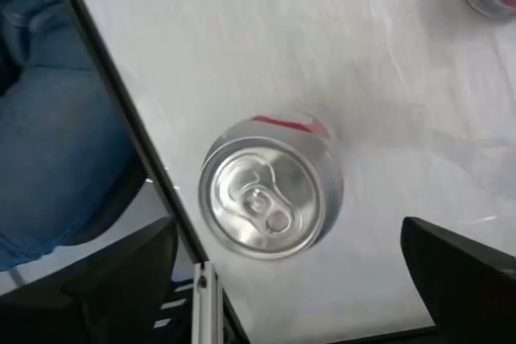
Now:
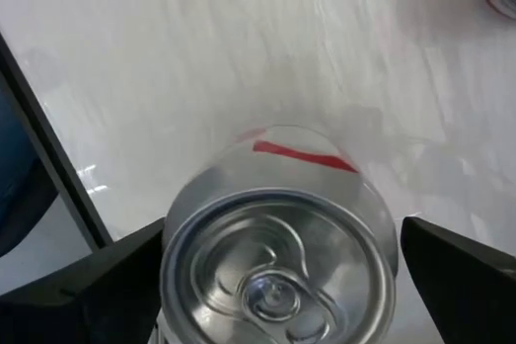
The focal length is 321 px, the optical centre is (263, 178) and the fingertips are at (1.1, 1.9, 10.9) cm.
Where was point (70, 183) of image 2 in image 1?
[159, 174]
